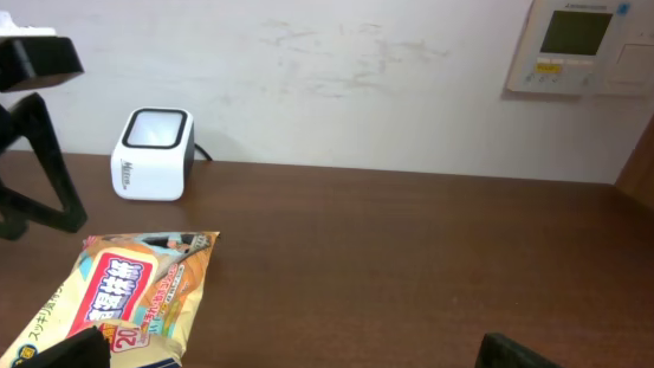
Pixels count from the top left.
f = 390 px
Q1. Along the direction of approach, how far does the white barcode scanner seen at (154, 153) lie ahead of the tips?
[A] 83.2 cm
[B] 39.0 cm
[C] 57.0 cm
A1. B

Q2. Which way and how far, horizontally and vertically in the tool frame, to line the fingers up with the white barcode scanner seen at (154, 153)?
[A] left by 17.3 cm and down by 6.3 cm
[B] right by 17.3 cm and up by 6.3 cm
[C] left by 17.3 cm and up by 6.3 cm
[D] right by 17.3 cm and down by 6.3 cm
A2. A

